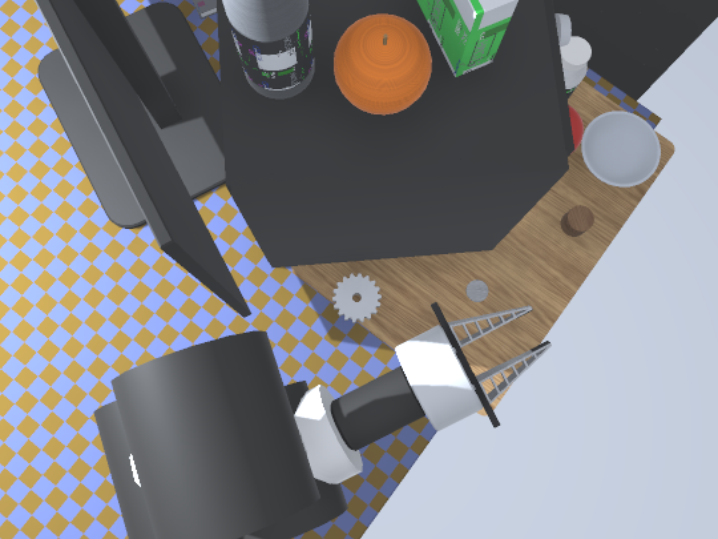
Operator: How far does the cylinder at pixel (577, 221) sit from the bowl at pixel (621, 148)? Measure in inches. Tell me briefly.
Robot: Looks like 4.3 in.
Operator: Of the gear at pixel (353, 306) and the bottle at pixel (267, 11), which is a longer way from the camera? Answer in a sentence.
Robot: That would be the gear.
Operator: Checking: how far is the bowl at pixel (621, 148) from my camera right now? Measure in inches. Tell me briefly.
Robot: Depth: 31.8 in.
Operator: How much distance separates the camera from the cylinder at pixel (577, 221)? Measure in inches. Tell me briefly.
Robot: Roughly 30.3 in from the viewpoint.
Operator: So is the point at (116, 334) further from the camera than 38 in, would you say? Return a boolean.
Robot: false
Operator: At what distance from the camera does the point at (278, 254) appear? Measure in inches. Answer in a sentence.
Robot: The point at (278, 254) sits about 28.3 in away.
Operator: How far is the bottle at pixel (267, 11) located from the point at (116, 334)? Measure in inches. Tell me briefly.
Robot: Looks like 18.0 in.
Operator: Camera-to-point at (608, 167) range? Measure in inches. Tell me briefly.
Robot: 31.6 in.
